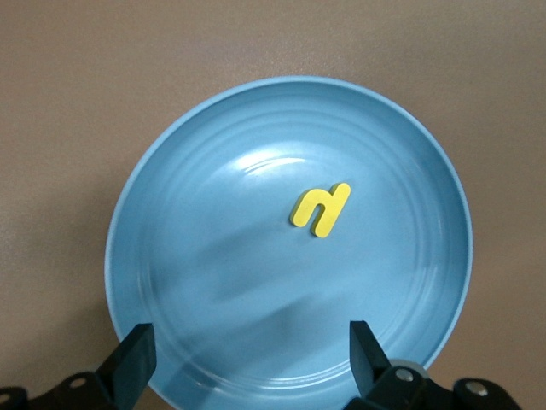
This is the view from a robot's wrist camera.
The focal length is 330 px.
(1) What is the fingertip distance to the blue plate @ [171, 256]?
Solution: 58 millimetres
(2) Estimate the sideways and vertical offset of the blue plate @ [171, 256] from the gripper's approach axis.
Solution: left: 45 millimetres / up: 30 millimetres
